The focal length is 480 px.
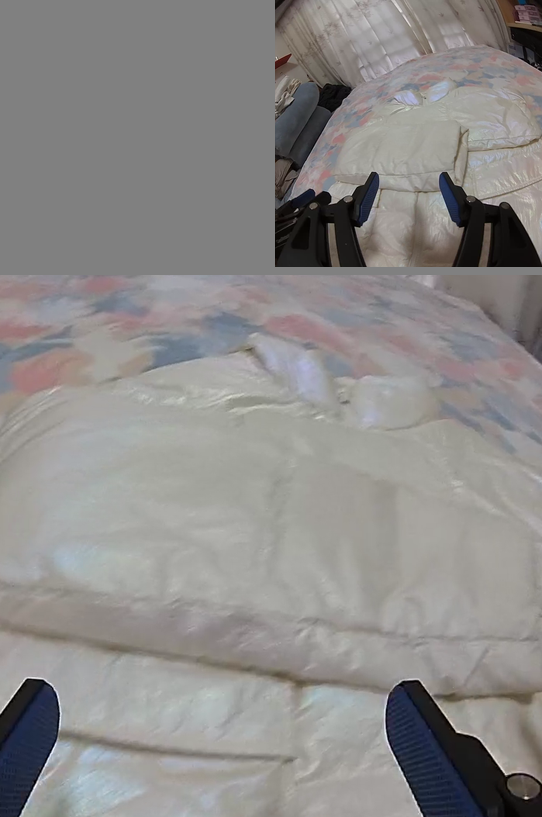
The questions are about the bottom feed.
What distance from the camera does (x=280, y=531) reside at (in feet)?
0.88

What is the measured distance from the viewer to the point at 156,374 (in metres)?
0.40

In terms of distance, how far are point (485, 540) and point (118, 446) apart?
25.3 cm

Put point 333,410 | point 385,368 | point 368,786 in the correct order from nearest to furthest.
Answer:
point 368,786 → point 333,410 → point 385,368

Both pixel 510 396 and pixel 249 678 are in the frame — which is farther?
pixel 510 396

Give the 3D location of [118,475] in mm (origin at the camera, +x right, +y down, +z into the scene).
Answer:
(-89, -42, 270)

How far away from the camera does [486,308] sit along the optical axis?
1147 mm

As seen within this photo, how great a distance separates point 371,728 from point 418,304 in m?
1.00

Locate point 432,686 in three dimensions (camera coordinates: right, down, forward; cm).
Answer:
(9.2, 7.7, 25.0)

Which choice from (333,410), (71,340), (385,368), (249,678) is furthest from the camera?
(385,368)

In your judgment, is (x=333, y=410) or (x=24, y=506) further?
(x=333, y=410)

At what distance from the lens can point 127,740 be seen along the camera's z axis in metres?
0.19

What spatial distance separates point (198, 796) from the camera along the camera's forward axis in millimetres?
185

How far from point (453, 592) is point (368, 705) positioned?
0.09 m

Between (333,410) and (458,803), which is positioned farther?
(333,410)

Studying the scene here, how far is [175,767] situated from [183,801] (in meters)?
0.02

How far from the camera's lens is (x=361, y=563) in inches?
10.65

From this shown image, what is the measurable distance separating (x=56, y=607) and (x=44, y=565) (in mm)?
22

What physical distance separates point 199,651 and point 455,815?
0.17m

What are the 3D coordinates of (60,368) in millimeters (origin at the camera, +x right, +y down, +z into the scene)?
(-227, -199, 467)

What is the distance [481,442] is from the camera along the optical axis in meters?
0.49

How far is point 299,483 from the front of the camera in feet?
0.98

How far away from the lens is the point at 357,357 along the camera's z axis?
2.084 feet
